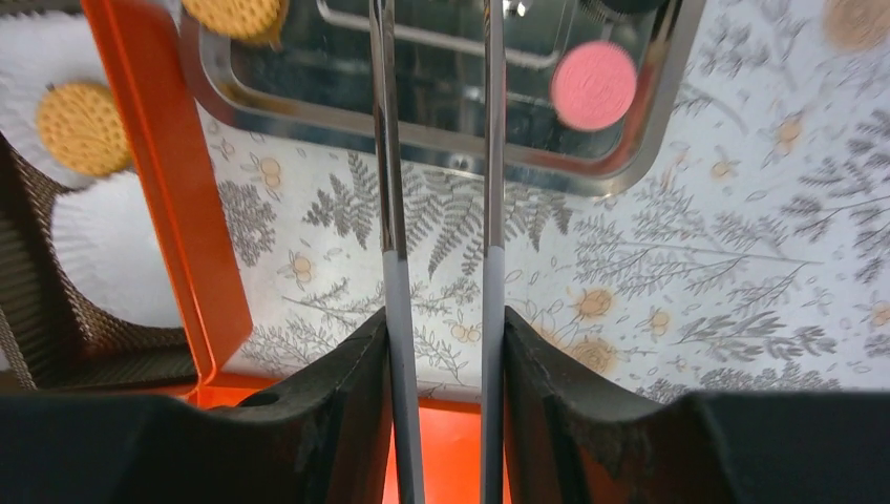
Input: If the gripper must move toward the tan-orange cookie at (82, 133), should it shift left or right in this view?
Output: Left
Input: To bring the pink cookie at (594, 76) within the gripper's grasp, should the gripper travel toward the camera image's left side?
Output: No
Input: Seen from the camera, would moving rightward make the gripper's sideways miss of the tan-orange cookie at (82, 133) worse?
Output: Yes
